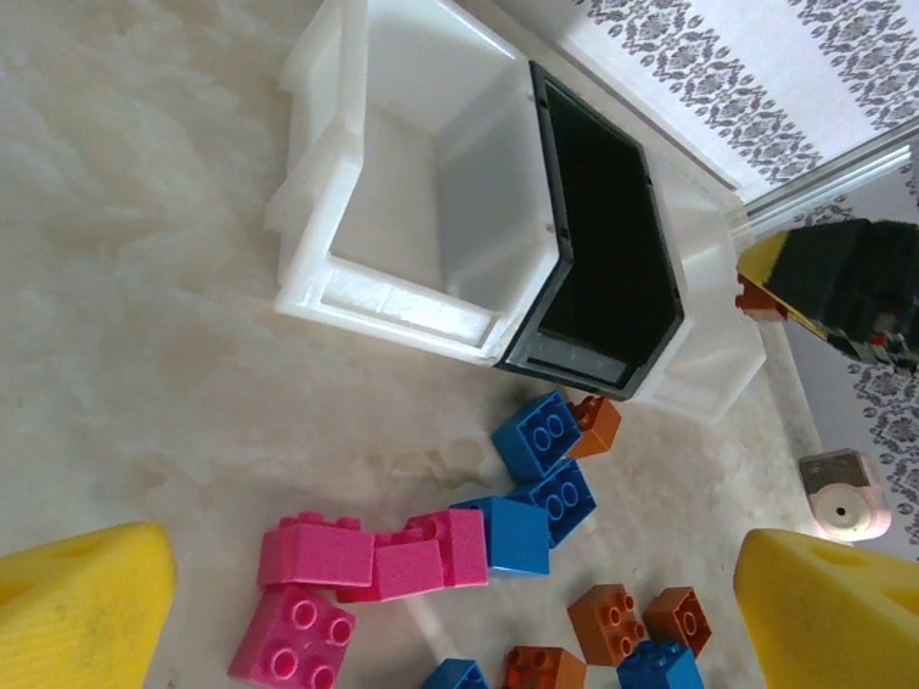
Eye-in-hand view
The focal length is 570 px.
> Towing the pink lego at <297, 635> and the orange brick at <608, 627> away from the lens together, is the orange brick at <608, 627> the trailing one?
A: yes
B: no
B
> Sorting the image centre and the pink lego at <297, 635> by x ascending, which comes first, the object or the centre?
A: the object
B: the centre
A
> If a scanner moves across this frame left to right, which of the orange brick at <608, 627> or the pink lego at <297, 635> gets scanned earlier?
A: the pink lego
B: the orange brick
A
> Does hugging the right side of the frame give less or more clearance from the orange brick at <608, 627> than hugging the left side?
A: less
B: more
A
